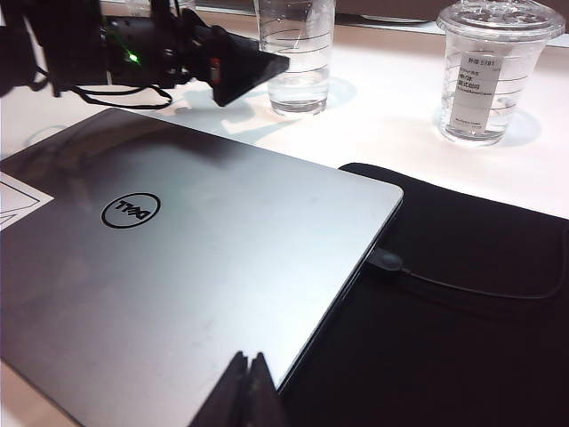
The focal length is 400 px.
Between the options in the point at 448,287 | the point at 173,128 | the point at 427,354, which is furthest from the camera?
the point at 173,128

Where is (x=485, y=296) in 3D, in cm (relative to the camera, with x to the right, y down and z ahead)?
(11.6, 5.0, 24.0)

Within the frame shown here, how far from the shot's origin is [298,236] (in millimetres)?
262

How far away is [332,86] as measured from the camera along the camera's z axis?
20.12 inches

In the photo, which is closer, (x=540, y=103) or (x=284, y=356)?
(x=284, y=356)

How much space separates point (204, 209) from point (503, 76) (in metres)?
0.266

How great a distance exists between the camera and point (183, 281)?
0.236 m

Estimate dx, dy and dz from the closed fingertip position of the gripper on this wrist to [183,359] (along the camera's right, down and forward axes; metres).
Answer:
(-0.043, 0.035, 0.102)

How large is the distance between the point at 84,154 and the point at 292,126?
203mm

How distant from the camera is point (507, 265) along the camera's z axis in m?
0.259

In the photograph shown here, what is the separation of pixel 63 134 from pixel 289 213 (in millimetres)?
255

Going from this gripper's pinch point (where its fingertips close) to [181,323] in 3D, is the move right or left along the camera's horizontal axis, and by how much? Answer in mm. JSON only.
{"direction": "left", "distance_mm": 48}

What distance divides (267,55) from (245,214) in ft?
0.561

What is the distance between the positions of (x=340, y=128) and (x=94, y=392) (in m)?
0.327

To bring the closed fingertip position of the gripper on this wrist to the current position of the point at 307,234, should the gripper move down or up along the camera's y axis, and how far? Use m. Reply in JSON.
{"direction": "up", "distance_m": 0.023}

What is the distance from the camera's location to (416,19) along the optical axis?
658 millimetres

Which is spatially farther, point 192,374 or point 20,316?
point 20,316

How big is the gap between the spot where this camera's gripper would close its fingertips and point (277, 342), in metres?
0.111

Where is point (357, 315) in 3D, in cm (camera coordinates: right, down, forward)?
(3.9, 5.9, 23.3)

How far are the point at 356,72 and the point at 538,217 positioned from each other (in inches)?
12.97

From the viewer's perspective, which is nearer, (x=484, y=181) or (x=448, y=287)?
(x=448, y=287)

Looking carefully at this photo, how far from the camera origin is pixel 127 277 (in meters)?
0.241

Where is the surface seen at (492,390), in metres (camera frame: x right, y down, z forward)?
(0.098, 0.087, 0.197)

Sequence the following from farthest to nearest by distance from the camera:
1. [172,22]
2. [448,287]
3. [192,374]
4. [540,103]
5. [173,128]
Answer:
1. [540,103]
2. [173,128]
3. [172,22]
4. [448,287]
5. [192,374]

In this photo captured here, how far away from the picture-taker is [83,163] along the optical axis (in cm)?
34.7

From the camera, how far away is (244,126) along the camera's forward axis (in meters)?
0.437

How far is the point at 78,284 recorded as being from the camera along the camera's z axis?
23.8cm
